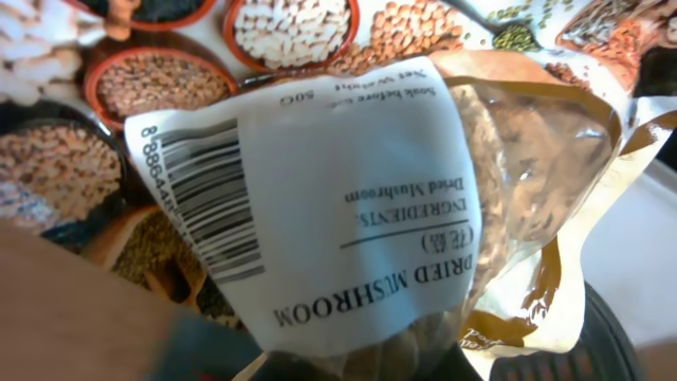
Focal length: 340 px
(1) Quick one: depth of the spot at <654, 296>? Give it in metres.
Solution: approximately 0.668m
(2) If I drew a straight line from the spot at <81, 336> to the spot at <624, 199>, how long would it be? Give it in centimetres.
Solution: approximately 71.2cm
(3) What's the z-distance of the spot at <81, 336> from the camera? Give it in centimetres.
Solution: approximately 35.5cm
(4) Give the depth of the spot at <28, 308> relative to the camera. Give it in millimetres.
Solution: approximately 350mm
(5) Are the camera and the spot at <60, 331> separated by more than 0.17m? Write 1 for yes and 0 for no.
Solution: 1
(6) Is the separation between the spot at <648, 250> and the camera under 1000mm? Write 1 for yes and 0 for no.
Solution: 1
